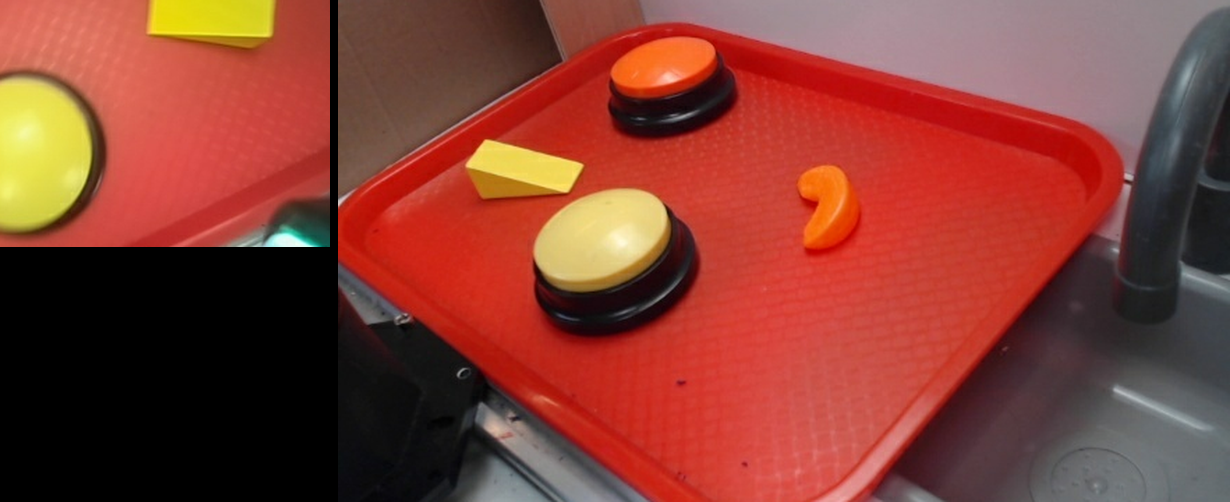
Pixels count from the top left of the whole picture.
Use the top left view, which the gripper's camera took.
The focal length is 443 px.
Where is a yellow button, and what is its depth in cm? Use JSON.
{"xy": [21, 154], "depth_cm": 21.1}
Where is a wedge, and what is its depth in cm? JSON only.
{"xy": [215, 12], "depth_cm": 24.1}
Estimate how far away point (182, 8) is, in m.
0.25
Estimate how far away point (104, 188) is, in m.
0.25
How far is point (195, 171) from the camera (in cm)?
24.8
